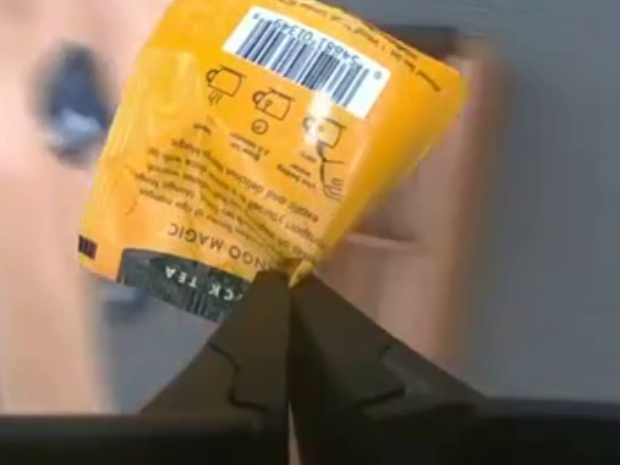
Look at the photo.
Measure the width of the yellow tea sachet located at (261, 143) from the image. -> 2.2 inches
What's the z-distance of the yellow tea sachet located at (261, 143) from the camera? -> 4.3 inches
